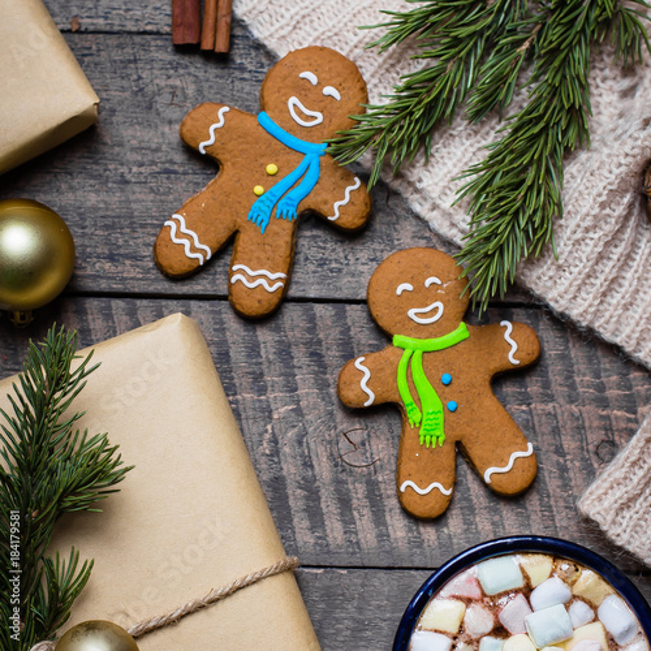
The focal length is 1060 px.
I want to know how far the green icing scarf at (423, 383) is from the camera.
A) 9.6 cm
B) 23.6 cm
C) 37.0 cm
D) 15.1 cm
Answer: C
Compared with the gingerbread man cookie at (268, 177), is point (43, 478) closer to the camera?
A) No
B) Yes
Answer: B
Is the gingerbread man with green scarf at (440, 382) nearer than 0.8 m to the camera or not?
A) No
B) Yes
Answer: B
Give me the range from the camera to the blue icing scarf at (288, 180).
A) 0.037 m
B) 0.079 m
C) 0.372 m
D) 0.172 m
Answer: C
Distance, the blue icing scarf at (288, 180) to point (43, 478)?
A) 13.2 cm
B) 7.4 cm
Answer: A
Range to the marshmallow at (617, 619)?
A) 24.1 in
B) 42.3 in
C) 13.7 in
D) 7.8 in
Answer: C
